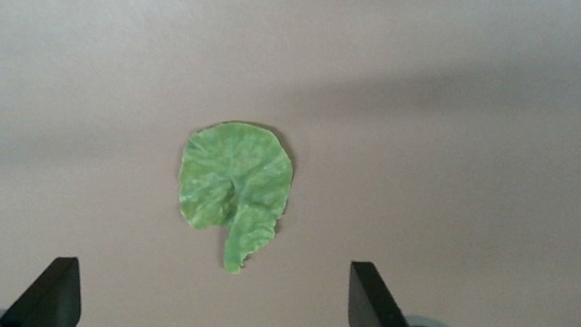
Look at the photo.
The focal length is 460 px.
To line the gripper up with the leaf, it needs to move 0.3 centimeters right.
